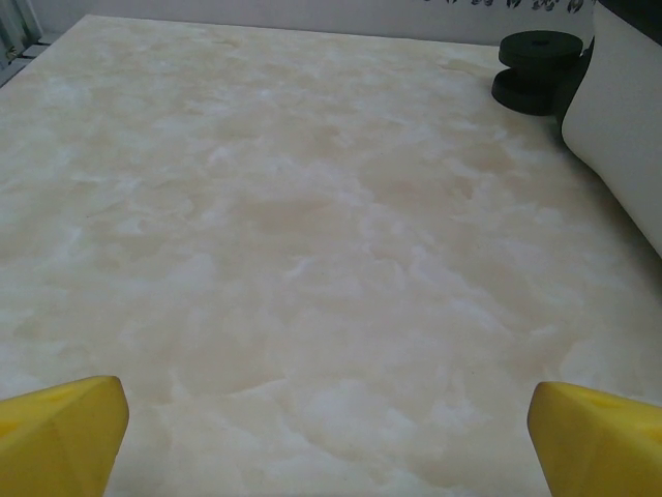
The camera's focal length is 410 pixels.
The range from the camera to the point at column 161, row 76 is 323 mm.
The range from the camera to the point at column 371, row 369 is 168 mm.
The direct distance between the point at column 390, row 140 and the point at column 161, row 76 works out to 191 mm.
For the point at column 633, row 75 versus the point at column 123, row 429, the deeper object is the point at column 633, row 75.
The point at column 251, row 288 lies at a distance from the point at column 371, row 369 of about 66 mm.
